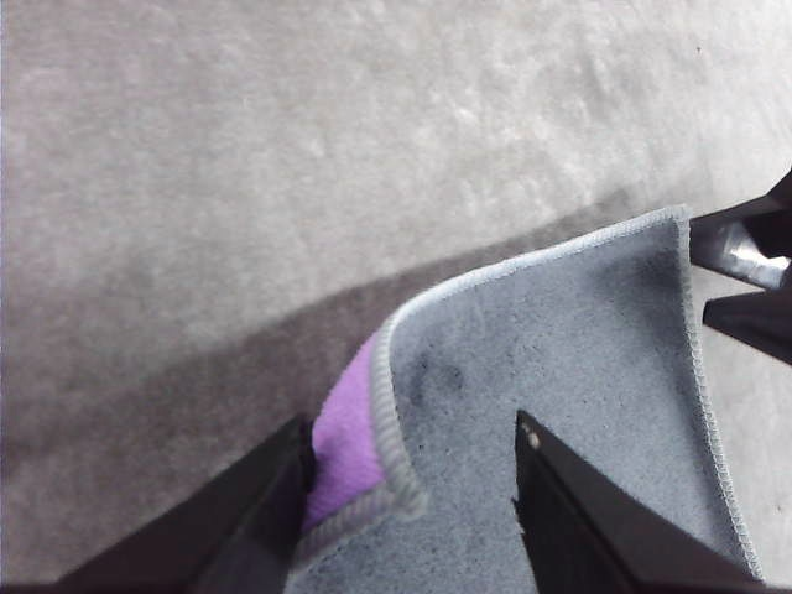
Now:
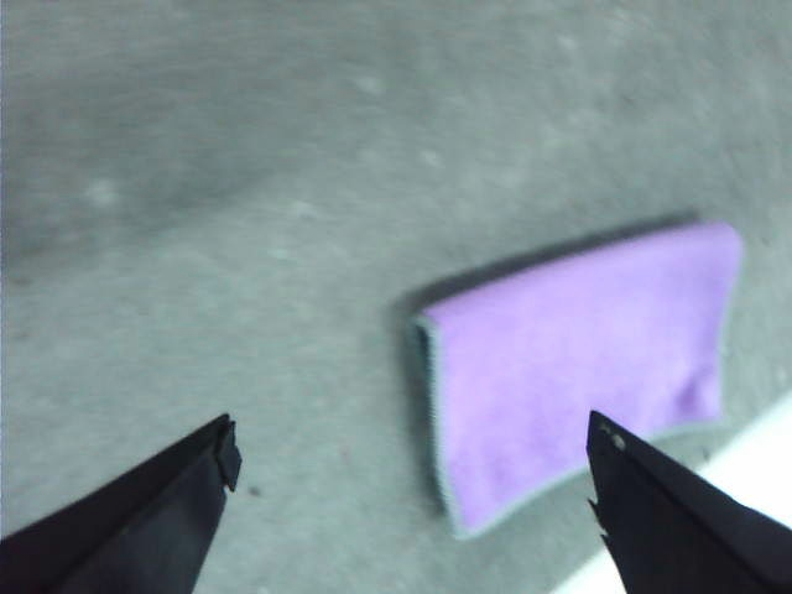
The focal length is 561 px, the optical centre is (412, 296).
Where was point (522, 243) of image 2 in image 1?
out of view
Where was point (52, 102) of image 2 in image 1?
out of view
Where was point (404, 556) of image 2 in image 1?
out of view
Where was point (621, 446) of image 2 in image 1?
on the gripper
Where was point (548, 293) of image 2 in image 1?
out of view
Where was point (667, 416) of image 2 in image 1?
out of view
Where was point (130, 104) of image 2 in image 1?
out of view
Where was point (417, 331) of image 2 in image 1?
out of view
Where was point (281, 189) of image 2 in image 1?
out of view
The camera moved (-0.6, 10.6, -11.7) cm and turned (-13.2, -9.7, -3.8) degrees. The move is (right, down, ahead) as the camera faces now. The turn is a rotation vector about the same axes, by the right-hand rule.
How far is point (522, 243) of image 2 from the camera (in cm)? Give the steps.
Match in image 1: out of view, so can't triangulate
Depth ≈ 31.7 cm
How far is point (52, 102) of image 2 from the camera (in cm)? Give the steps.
Match in image 1: out of view, so can't triangulate
Depth ≈ 20.9 cm
